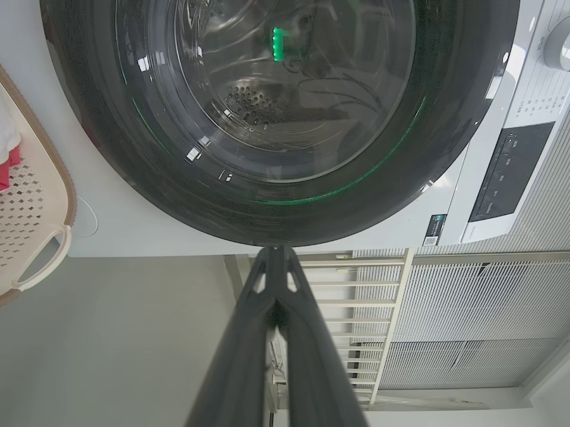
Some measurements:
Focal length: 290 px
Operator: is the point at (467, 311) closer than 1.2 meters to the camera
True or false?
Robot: False
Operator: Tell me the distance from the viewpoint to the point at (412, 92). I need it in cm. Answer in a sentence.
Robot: Looking through the camera, the point at (412, 92) is about 36.4 centimeters away.
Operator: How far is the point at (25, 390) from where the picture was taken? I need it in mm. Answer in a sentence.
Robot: From where the picture was taken, the point at (25, 390) is about 475 millimeters away.
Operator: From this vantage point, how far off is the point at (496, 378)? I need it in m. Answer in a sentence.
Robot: The distance between the lens and the point at (496, 378) is 2.543 meters.
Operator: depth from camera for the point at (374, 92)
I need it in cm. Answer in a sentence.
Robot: Looking through the camera, the point at (374, 92) is about 39.7 centimeters away.
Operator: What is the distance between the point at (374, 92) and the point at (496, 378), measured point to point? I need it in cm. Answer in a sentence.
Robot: The segment joining the point at (374, 92) and the point at (496, 378) has a length of 328.6 centimeters.
